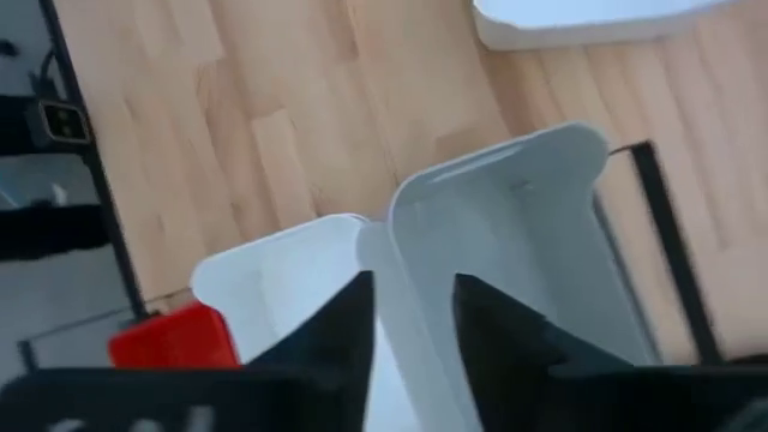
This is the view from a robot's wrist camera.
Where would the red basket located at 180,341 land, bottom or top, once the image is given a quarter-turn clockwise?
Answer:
top
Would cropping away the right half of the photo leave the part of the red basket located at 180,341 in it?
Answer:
yes
